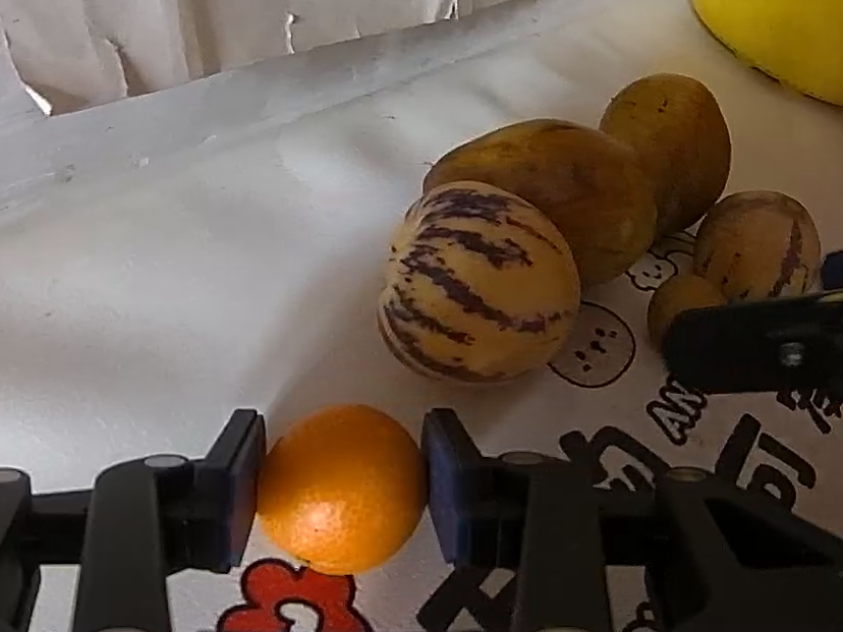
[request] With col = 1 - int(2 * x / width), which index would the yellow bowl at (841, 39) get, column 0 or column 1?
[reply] column 0
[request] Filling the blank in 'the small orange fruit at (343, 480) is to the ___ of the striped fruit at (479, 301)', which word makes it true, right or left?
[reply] left
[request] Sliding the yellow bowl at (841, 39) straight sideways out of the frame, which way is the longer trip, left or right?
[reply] left
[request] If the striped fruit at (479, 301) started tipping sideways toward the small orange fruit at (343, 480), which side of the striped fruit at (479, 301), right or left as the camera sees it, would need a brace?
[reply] left
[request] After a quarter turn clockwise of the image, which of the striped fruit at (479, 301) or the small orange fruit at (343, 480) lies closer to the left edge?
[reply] the small orange fruit
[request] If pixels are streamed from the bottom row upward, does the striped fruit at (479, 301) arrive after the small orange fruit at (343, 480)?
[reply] yes
